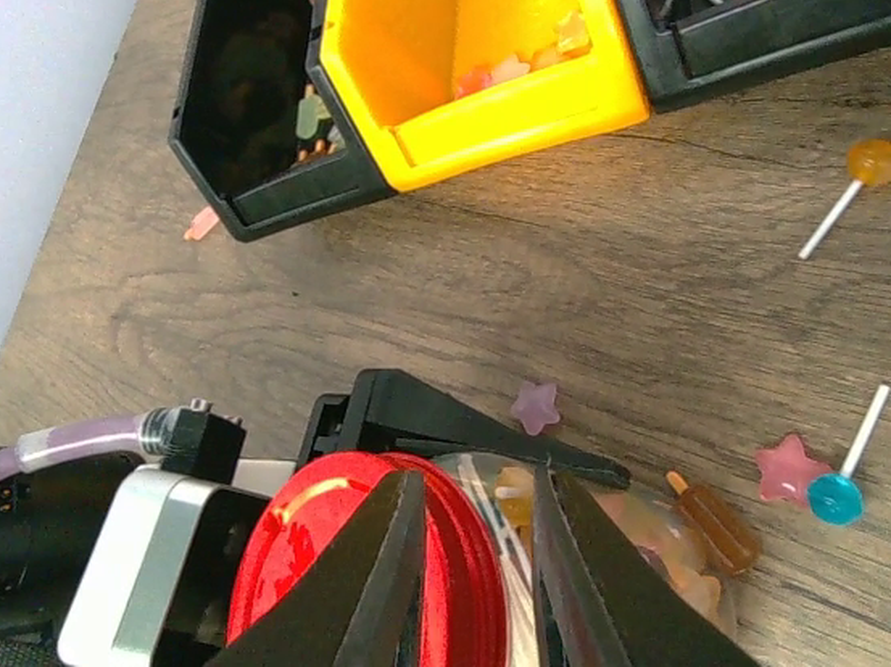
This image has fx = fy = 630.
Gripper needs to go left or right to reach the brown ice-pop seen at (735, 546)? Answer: right
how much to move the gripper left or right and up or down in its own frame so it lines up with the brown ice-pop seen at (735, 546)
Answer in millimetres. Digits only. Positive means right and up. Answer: 81, -84
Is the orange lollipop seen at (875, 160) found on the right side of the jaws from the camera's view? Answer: Yes
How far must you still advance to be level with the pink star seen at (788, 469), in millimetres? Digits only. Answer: 78
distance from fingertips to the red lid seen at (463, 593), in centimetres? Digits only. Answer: 2.0
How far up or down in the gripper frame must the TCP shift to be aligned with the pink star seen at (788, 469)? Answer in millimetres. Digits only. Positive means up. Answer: -62
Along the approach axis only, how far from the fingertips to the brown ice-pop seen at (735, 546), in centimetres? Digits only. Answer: 6.9
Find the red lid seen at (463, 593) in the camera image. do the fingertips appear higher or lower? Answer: Higher
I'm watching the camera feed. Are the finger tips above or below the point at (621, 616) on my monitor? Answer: Above
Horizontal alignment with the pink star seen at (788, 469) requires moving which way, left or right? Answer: right
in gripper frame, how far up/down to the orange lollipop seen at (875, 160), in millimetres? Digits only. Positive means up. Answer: 24
